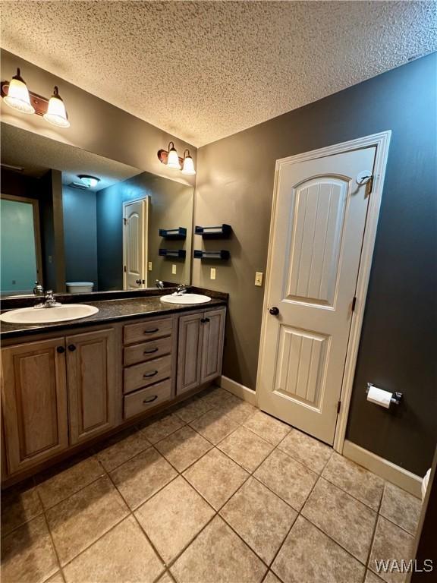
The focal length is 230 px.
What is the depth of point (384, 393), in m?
1.382
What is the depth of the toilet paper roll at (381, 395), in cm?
139.9
